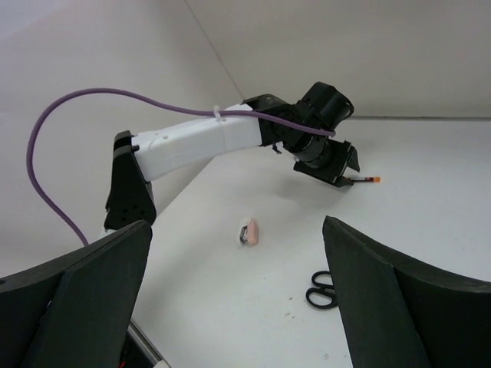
* **L/R of the scissors w.r.t. gripper:** right
* **the scissors approach depth from the jaw tips:** 10.5 centimeters
